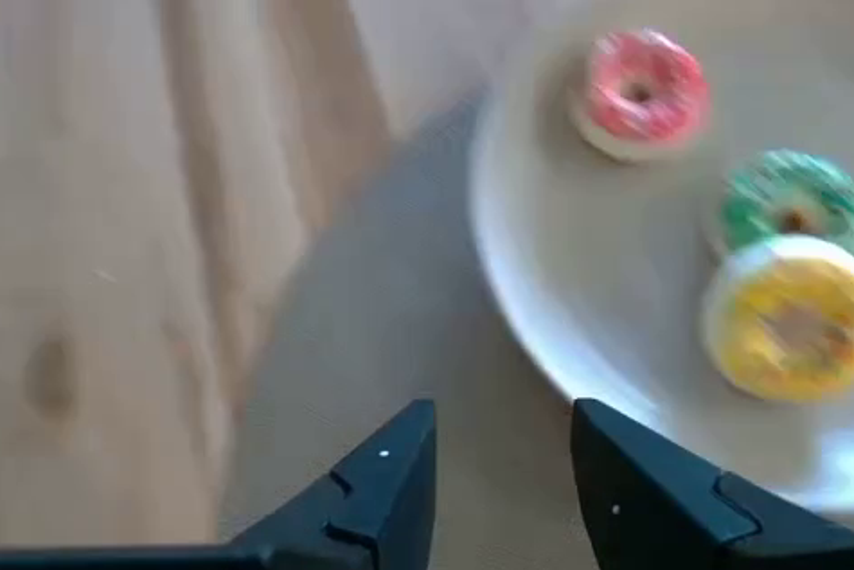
Input: Sweeping a ruler's edge bottom-to-top across the picture, which object does it meet first, the yellow-iced donut at <797, 308> or the green donut at <793, 195>?
Output: the yellow-iced donut
Input: In the camera view, is neither 'the gripper is right of the yellow-iced donut at <797, 308>' nor 'the yellow-iced donut at <797, 308> is left of the gripper' false?
Output: no
Input: Would a leftward sideways sweep of the gripper, in the camera's view, be the direction that could clip the yellow-iced donut at <797, 308>?
Output: no
